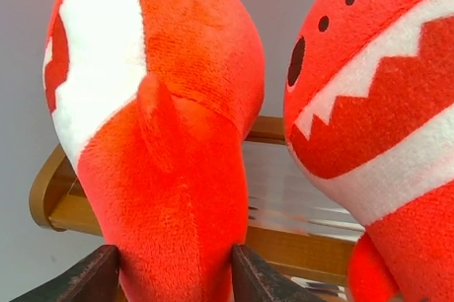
Operator: Work out how far the gripper fingertips are from the red toy near x=394, y=111. Reply in plain English.
Robot: I estimate 9.0 cm.
